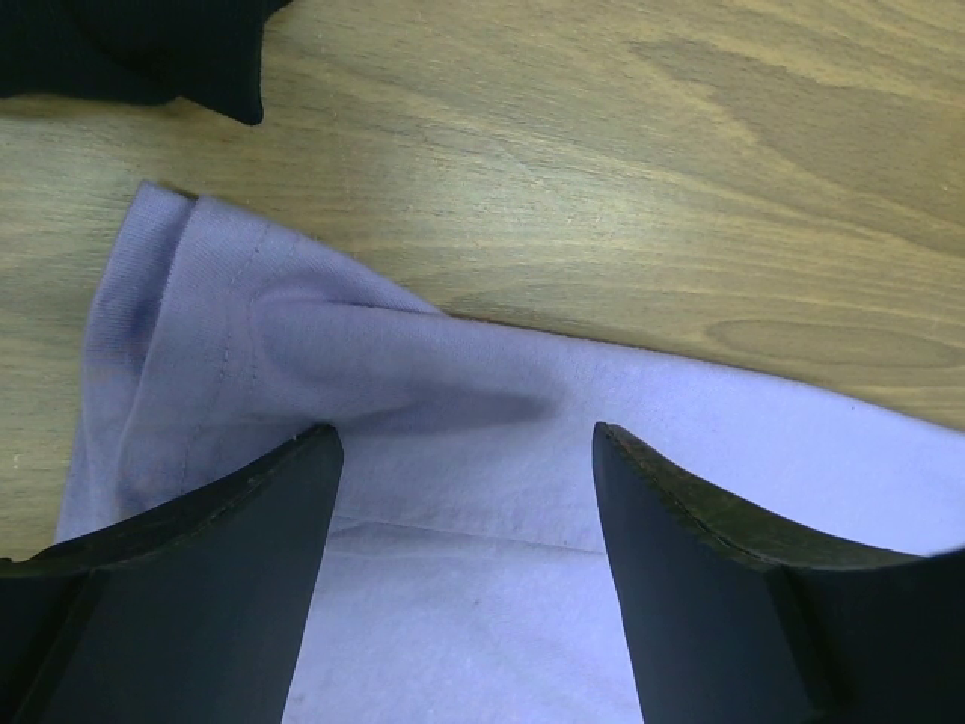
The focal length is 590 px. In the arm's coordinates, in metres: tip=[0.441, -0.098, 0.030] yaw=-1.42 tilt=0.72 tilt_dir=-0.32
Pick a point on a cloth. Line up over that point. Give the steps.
Cloth: at (463, 607)
Spot straight below the gripper: (448, 419)
Error right in the picture ≈ 0.006 m
Error up in the picture ≈ -0.067 m
Picture right, in the arm's axes = (cos(yaw), sin(yaw)) = (cos(-1.42), sin(-1.42)) = (0.150, -0.989)
Picture up, in the arm's axes = (-sin(yaw), cos(yaw)) = (0.989, 0.150)
Move = error right * picture right + error up * picture up = 0.006 * (0.150, -0.989) + (-0.067) * (0.989, 0.150) = (-0.065, -0.016) m
New position = tip + move = (0.441, -0.098) + (-0.065, -0.016) = (0.376, -0.114) m
Length of the move = sqrt((-0.065)^2 + (-0.016)^2) = 0.067 m
Lined up before the move (within 0.02 m)? 0.067 >= 0.02, so no
